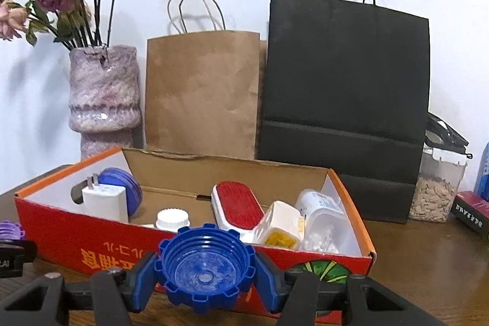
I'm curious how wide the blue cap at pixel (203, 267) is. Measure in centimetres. I'd put it at 4.5cm.
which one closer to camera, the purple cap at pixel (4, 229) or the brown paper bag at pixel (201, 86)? The closer one is the purple cap.
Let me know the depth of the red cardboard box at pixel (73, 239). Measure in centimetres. It's 23.4cm away.
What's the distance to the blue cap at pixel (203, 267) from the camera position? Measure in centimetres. It's roughly 14.2cm from the lens.
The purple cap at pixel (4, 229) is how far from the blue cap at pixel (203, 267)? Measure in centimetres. I get 18.9cm.
